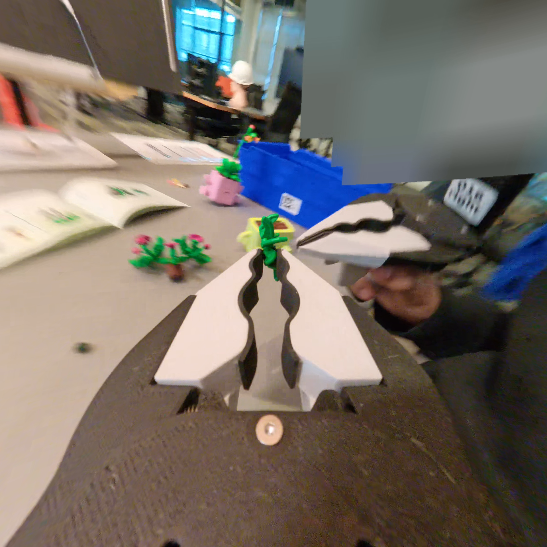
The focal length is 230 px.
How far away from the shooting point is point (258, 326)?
23.1 cm

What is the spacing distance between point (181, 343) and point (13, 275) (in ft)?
0.77

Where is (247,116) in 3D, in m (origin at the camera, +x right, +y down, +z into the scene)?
(-0.233, -1.413, 2.072)

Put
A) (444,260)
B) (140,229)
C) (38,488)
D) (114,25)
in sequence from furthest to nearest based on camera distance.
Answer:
(114,25) → (140,229) → (444,260) → (38,488)

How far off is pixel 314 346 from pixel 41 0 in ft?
1.73

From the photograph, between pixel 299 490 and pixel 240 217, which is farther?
pixel 240 217

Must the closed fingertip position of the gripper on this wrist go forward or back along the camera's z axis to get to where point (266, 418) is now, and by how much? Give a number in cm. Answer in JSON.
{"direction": "back", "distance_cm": 10.0}

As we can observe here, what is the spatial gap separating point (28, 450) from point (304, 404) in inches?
6.46

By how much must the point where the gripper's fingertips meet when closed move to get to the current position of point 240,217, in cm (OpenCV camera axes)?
(-6.1, -8.7, 26.6)

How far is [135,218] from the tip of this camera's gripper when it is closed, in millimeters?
265

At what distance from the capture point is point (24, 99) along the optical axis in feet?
4.44

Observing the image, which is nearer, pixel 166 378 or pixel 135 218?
pixel 166 378

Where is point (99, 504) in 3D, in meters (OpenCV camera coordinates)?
(-0.031, 0.040, 0.040)

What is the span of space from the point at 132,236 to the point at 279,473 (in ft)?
1.03

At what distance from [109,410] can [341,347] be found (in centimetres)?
6.5

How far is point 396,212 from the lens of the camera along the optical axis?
205 mm

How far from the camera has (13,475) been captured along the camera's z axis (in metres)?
0.11

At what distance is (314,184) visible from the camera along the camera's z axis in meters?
0.40

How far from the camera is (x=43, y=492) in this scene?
0.11 meters

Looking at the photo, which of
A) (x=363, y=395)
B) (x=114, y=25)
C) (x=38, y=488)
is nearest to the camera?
(x=363, y=395)

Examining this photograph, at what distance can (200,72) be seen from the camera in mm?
2063

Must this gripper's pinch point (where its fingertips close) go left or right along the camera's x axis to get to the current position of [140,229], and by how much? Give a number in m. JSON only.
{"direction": "left", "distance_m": 0.178}

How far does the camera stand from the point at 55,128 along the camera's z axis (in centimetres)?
244.4

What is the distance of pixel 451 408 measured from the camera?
166 mm

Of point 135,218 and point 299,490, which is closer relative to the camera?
point 299,490

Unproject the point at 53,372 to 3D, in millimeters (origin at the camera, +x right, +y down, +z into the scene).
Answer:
(-146, 66, 152)

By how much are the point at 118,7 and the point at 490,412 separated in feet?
2.11
